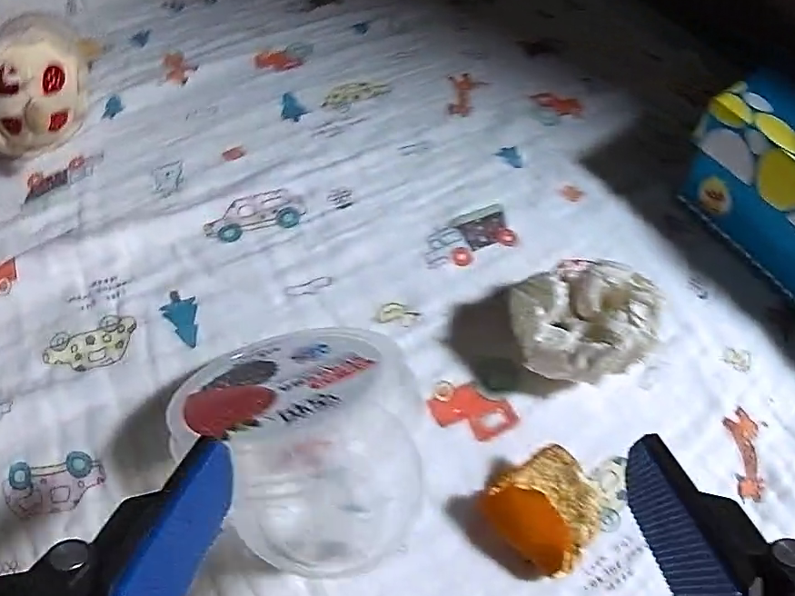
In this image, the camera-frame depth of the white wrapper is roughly 231 mm.
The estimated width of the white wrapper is 62 mm.
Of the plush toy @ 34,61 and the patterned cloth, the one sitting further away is the patterned cloth.
